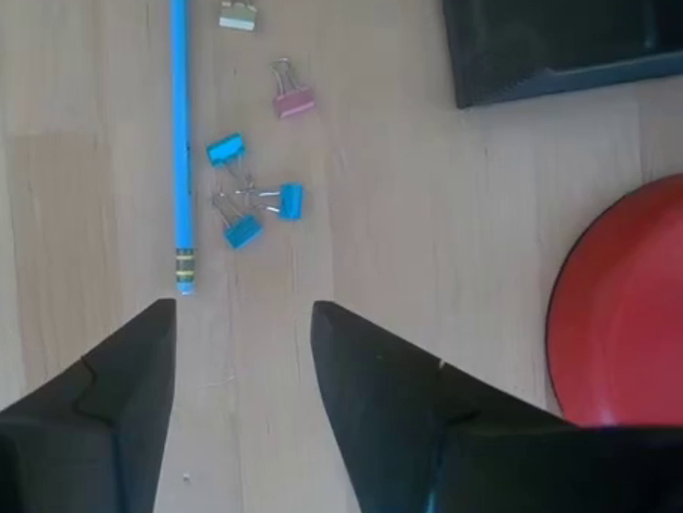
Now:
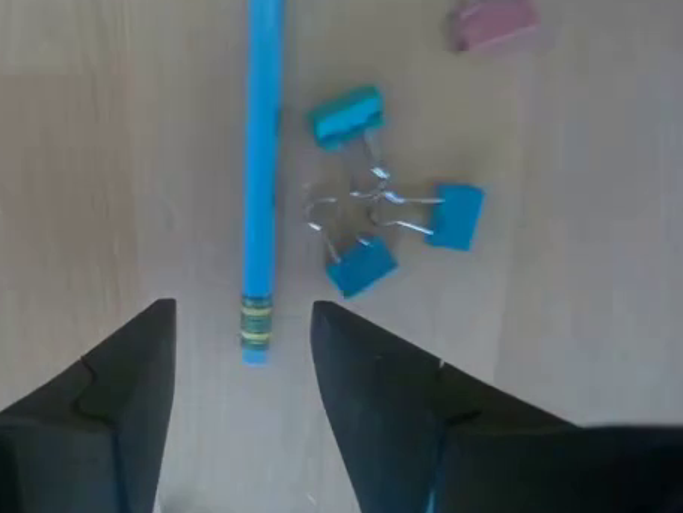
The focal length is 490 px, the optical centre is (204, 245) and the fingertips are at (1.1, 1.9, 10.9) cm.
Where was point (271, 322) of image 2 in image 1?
[194, 264]
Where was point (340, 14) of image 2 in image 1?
[218, 100]
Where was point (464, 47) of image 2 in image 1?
[280, 114]
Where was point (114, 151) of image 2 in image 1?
[104, 173]
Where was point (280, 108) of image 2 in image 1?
[189, 145]
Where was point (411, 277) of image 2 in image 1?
[272, 235]
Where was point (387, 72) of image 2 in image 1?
[244, 128]
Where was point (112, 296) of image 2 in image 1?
[102, 256]
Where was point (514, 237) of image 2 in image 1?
[328, 213]
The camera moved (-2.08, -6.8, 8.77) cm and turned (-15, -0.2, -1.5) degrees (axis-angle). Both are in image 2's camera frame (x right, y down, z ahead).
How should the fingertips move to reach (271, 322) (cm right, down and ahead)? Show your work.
Match in image 1: (194, 264)
Lens distortion: small
Corrected for the turn = (194, 264) rotated by (15, 0.2, 1.5) degrees = (197, 134)
Shift in y = 134 - 322 = -188 px
Pixels from centre = 134 - 245 = -111 px
Depth = (focal length · move down - pixels from centre · move ahead) / shift = (490 · (-6.8) - (-111) · 8.77) / (-188) = (-3332 - (-973.47)) / (-188) = -2358.53 / (-188) = 12.5 cm
Right of the camera = (x - centre x) · depth / focal length = (271 - 204) · 12.5 / 490 = 1.7 cm
Down from the camera = (y - centre y) · depth / focal length = (322 - 245) · 12.5 / 490 = 2.0 cm
From the fingertips = (right, down, depth) - fingertips = (1.7, 2.0, 12.5) - (1.1, 1.9, 10.9) = (0.6, 0.1, 1.6) cm
Between the fingers? no
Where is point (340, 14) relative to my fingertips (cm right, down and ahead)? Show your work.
Match in image 1: (218, 100)
Lens distortion: small
Corrected for the turn = (218, 100) rotated by (15, 0.2, 1.5) degrees = (228, -55)
Shift in x = 228 - 340 = -112 px
Pixels from centre = 228 - 204 = 24 px
Depth = (focal length · move right - pixels from centre · move ahead) / shift = (490 · (-2.08) - 24 · 8.77) / (-112) = (-1019.2 - 210.48) / (-112) = -1229.68 / (-112) = 11.0 cm
Right of the camera = (x - centre x) · depth / focal length = (340 - 204) · 11.0 / 490 = 3.1 cm
Down from the camera = (y - centre y) · depth / focal length = (14 - 245) · 11.0 / 490 = -5.2 cm
From the fingertips = (right, down, depth) - fingertips = (3.1, -5.2, 11.0) - (1.1, 1.9, 10.9) = (2.0, -7.1, 0.1) cm
Between the fingers? no
